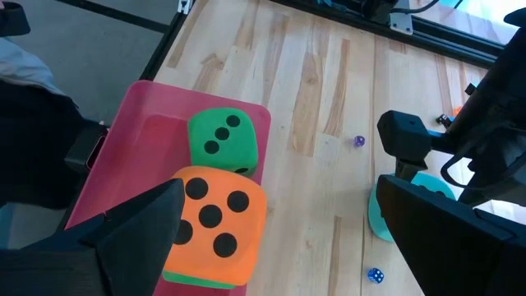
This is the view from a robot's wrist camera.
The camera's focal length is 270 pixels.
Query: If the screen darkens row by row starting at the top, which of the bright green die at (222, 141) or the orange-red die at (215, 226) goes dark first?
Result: the bright green die
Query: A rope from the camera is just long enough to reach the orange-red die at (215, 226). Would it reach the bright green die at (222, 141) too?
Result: no
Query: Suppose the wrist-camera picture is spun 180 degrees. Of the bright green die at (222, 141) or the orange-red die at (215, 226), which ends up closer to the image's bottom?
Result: the bright green die
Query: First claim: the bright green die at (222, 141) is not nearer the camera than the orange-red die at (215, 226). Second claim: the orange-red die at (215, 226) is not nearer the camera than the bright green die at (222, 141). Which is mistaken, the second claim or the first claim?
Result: the second claim
